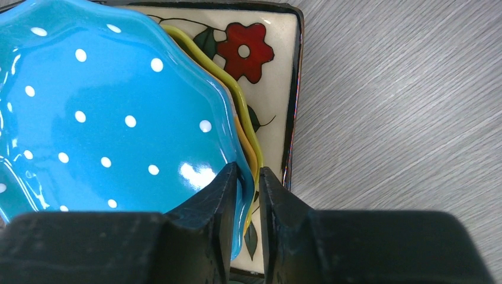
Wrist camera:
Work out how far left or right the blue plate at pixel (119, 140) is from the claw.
Maybe 0.082 m to the left.
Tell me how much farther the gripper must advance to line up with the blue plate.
Close to 0.022 m.
